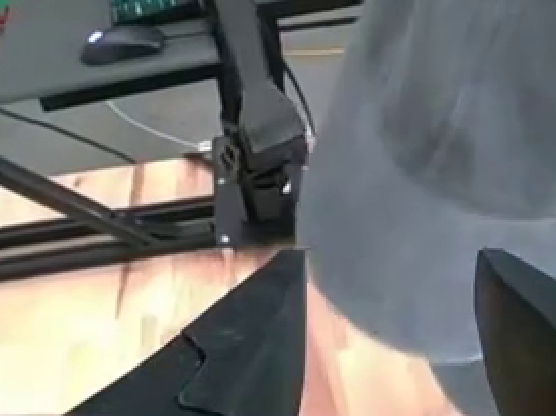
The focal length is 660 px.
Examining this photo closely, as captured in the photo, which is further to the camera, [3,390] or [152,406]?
[3,390]

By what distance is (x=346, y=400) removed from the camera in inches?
23.79

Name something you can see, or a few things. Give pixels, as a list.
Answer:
- grey hat (548,83)

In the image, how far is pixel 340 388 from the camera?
61.4cm

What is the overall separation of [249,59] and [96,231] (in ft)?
0.98

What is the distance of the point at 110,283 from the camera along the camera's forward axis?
2.479 feet

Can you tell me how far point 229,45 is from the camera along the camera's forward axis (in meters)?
0.63

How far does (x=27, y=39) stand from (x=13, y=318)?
565mm

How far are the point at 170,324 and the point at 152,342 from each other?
0.03 metres

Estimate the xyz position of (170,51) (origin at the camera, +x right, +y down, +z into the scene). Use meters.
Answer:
(-0.165, -0.246, 1.027)

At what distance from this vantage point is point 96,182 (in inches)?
35.49

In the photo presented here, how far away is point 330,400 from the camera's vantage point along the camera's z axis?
0.61 meters

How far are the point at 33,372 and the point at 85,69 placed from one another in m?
0.51

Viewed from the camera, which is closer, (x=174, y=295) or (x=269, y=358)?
(x=269, y=358)

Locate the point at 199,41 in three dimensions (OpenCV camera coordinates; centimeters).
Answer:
(-12.2, -26.5, 103.6)

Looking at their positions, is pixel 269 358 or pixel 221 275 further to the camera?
pixel 221 275

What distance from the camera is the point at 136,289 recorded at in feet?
2.44

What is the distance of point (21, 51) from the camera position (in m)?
1.08
